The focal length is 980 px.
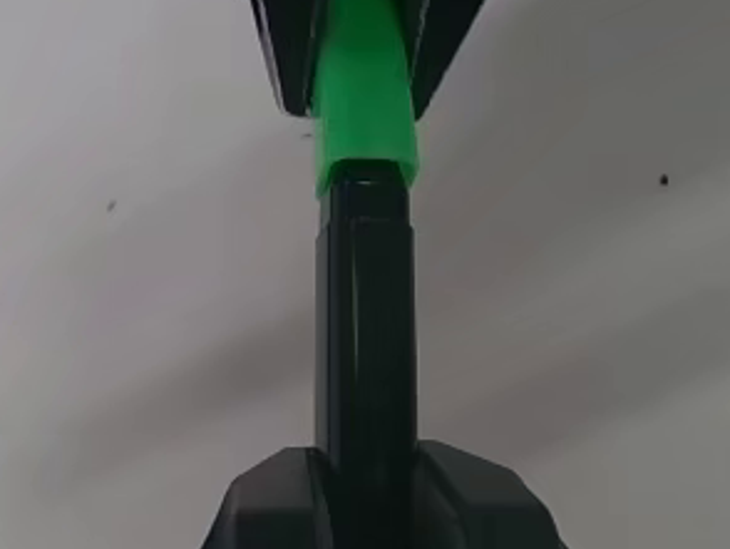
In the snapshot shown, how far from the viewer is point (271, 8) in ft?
0.353

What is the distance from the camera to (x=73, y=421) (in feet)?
0.652

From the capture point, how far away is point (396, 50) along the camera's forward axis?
110 millimetres

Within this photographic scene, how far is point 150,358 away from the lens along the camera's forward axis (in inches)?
7.78

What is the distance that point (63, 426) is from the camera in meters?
0.199

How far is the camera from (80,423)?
19.7 cm

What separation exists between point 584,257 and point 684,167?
0.071ft

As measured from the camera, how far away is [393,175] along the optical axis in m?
0.104

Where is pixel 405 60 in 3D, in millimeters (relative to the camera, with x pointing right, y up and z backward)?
(4, 23, -113)

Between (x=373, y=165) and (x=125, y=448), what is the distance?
4.31 inches

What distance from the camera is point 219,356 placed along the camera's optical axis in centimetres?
19.0

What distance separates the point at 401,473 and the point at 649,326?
80mm

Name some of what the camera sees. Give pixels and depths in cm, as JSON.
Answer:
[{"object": "cap", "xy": [368, 88], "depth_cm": 10.7}, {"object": "marker", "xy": [368, 358], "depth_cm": 9.6}]

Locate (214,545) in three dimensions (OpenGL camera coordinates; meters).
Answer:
(-0.012, -0.021, -0.074)
